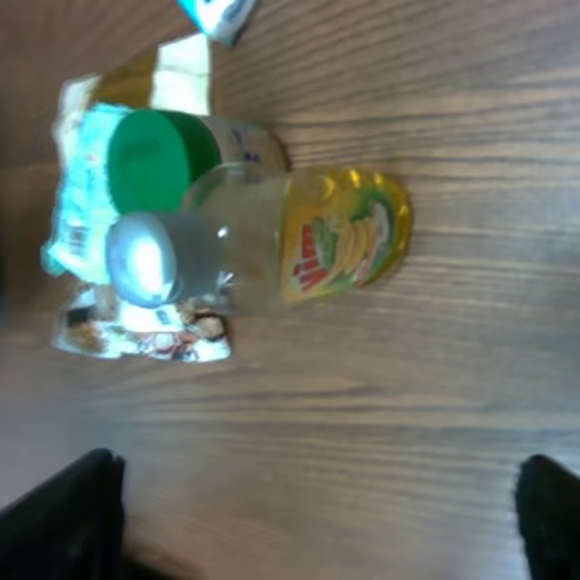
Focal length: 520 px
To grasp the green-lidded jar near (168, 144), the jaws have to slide left.
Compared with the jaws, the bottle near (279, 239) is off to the left.
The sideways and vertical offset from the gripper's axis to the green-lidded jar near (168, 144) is 0.083 m left and 0.029 m up.
